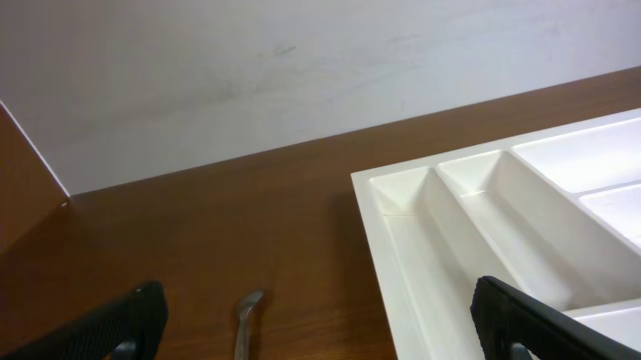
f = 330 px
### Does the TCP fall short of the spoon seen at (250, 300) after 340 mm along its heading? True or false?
False.

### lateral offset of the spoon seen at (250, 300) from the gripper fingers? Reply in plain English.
Maybe 69 mm left.

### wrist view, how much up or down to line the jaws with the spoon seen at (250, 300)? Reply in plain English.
The spoon seen at (250, 300) is 172 mm down.

